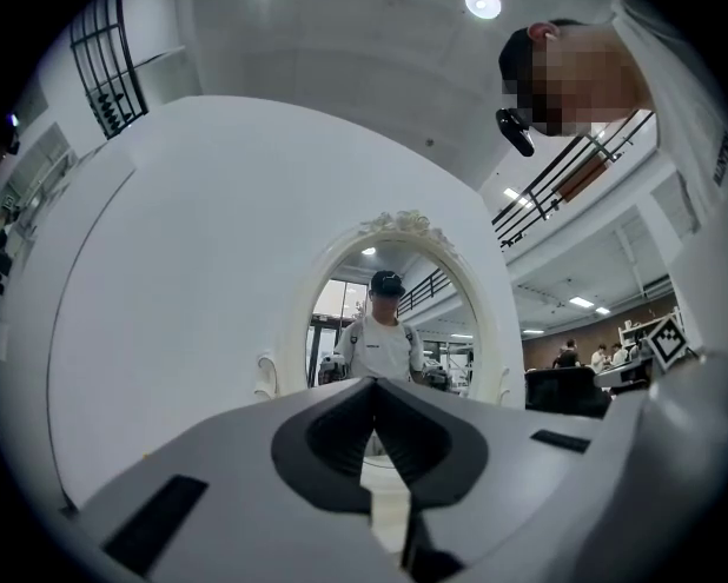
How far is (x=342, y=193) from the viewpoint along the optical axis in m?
0.498

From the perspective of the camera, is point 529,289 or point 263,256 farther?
point 529,289

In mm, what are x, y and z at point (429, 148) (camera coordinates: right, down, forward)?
(1455, -3250, 3253)

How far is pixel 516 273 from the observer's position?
215.1 cm

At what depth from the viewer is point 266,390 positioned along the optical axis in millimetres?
279

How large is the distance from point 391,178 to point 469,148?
4.311 metres

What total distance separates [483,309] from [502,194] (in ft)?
17.339

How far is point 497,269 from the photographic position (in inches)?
22.90

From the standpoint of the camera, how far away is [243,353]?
290 mm

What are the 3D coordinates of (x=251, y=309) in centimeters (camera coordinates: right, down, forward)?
(-22.5, 3.5, 32.3)

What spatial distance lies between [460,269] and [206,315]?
0.635m

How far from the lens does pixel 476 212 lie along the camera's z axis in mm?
692

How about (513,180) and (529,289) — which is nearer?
(529,289)

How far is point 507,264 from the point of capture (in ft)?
7.569

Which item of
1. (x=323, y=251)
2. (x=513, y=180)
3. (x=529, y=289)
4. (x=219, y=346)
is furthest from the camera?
(x=513, y=180)

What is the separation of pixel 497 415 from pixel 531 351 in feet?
21.773

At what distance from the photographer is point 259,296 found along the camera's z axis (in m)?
0.336

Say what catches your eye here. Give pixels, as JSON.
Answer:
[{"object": "oval mirror", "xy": [388, 323]}]
